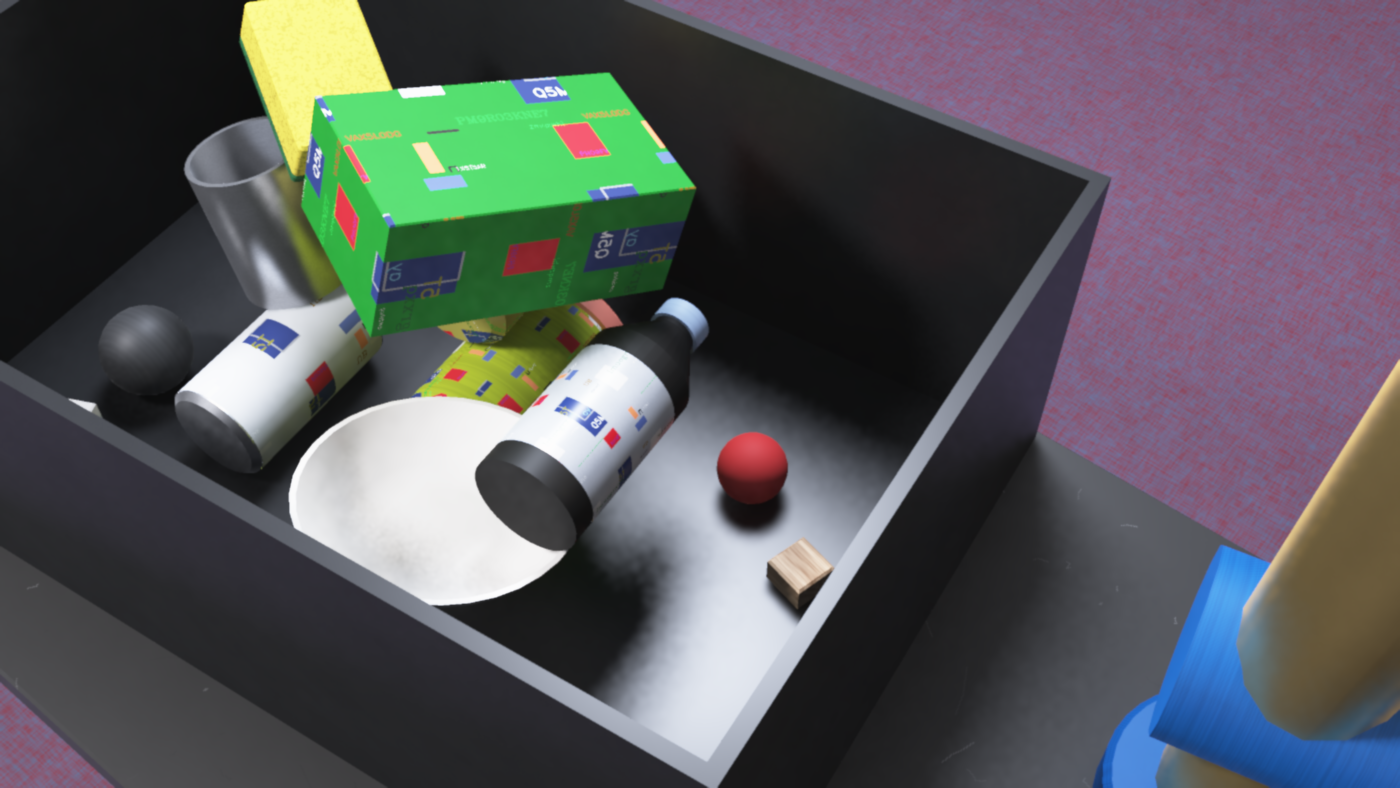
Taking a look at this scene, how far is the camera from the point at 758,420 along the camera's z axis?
38.23 inches

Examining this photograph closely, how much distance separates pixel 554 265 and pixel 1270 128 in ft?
6.81

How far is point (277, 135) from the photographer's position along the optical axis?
0.88m

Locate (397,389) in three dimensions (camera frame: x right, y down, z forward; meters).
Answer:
(-0.194, -0.003, 0.984)

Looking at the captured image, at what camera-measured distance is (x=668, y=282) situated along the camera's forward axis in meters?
1.05

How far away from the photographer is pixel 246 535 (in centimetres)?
66.8

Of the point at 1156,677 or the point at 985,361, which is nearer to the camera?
the point at 985,361

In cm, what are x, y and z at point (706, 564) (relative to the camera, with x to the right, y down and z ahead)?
(0.4, 10.0, 90.2)

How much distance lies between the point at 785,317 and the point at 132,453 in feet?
1.50

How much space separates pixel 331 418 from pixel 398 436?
0.13 metres

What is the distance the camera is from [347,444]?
2.736 ft

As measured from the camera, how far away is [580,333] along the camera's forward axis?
90.8cm

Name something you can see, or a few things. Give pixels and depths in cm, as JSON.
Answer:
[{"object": "sponge", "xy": [306, 64], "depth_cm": 87.2}, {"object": "block", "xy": [799, 572], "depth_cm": 87.7}]

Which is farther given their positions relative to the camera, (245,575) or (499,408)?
(499,408)

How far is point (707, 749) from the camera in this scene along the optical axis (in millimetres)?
827

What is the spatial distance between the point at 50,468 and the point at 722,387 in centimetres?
40.9

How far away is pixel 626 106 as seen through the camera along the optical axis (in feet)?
2.71
